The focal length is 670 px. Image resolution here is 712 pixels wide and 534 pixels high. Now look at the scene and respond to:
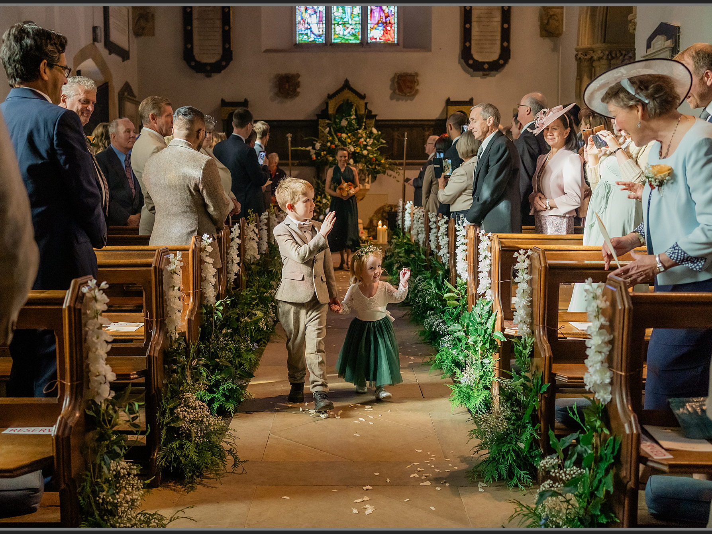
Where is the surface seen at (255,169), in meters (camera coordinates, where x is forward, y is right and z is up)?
(7.03, -1.05, 1.02)

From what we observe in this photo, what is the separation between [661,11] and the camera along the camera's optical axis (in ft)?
25.5

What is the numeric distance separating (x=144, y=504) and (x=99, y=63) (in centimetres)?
972

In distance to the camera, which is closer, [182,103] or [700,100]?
[700,100]

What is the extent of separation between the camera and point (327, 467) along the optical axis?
3289 mm

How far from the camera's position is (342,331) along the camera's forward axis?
6.52 m

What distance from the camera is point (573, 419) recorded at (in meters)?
3.20

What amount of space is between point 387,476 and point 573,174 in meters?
2.84

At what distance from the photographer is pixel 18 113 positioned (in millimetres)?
2757

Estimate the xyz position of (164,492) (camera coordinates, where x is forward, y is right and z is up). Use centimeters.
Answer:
(302, -86, -102)

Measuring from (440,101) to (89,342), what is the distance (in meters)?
13.1

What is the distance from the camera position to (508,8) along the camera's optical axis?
47.8 feet

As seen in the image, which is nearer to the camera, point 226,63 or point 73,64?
point 73,64

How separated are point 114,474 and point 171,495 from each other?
1.89 ft

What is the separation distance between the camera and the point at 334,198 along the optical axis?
9659mm

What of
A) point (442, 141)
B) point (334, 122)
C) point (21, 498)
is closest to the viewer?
point (21, 498)

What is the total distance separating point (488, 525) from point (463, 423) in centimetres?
126

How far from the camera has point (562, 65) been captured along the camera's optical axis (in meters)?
14.3

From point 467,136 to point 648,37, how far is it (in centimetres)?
386

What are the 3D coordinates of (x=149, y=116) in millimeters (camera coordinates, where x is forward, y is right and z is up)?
(4684, -1446, 1054)

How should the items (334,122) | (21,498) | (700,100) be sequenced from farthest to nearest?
(334,122), (700,100), (21,498)

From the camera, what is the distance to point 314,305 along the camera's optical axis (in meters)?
4.17

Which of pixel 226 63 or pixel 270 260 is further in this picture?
pixel 226 63
